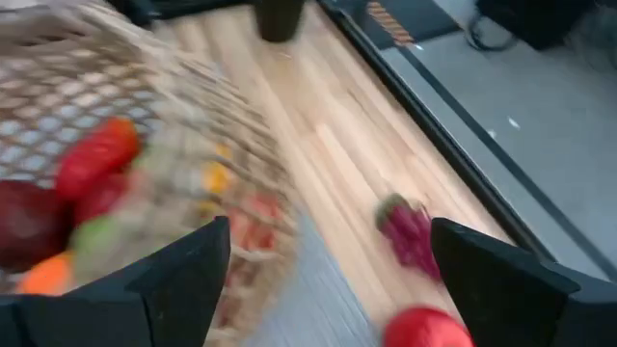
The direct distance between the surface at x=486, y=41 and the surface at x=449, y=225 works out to 2.3 meters.
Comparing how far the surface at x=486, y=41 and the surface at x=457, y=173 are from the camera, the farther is the surface at x=486, y=41.
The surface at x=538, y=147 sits 1.6 meters from the camera.
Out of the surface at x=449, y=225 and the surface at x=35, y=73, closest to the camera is the surface at x=449, y=225.
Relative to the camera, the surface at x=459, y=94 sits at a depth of 1.7 meters.
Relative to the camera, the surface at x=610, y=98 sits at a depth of 1.9 meters.
